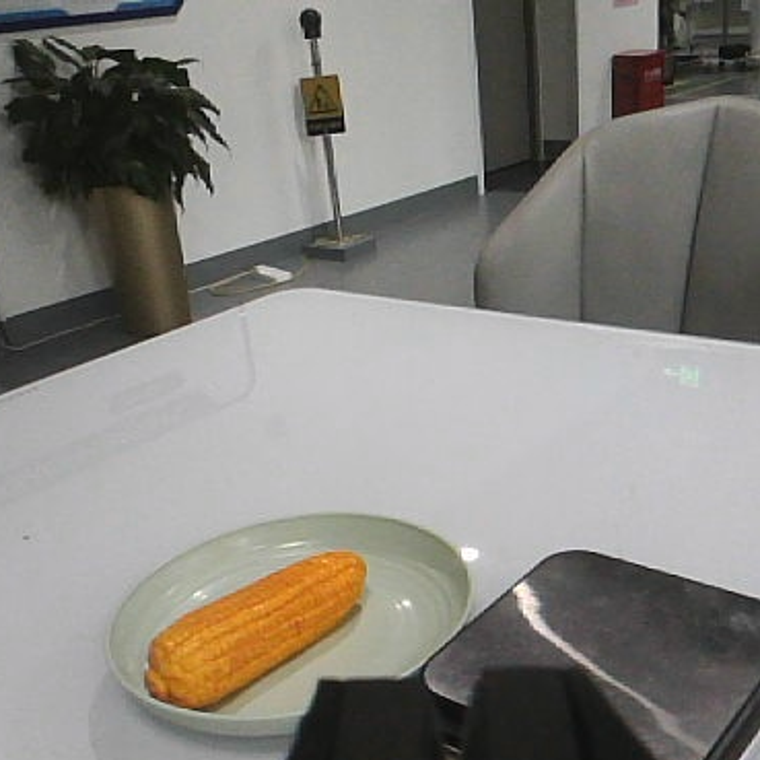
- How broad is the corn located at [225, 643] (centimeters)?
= 4.3
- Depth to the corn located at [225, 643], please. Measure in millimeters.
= 500
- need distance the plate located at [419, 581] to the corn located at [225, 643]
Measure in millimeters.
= 132
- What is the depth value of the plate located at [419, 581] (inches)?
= 23.2
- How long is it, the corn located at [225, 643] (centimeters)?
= 13.0
